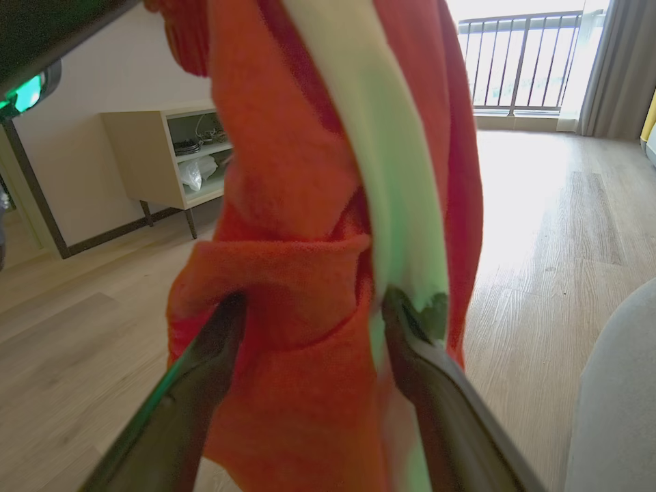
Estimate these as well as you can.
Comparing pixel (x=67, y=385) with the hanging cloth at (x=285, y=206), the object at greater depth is pixel (x=67, y=385).
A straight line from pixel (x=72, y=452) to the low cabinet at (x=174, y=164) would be 0.942 metres long.
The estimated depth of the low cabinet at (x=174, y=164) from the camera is 1.235 metres.
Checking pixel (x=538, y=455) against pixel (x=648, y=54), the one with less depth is pixel (x=538, y=455).
